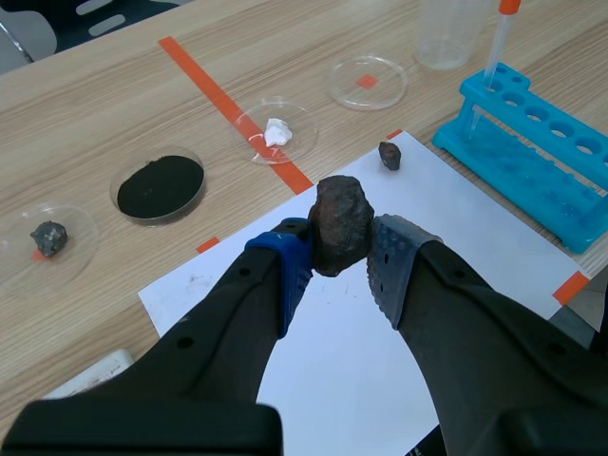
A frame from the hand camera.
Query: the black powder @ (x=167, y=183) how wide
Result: ~8.0 centimeters
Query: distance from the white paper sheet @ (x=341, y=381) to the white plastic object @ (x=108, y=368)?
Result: ~15.9 centimeters
